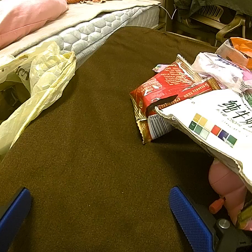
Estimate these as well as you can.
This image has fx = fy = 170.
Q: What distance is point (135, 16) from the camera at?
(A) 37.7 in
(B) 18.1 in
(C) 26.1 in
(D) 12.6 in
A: C
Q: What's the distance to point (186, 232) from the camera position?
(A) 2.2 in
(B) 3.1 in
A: B
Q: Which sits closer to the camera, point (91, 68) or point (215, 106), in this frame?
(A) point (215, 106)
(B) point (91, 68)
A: A
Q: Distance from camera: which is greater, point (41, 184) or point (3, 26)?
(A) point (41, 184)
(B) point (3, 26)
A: B
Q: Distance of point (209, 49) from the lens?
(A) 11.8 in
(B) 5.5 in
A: A
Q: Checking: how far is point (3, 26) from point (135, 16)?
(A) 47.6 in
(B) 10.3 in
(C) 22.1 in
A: C
